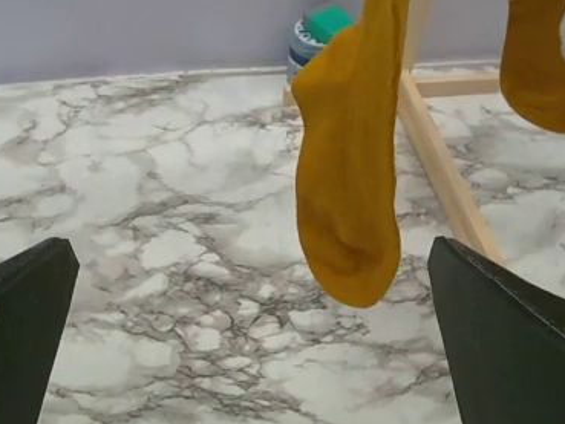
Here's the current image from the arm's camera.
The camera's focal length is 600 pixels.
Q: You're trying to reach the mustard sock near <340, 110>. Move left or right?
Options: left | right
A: right
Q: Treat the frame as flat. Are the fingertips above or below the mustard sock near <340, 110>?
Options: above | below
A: below
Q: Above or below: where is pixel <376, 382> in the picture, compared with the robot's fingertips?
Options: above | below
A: below
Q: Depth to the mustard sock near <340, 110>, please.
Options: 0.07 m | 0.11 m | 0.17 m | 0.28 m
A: 0.28 m
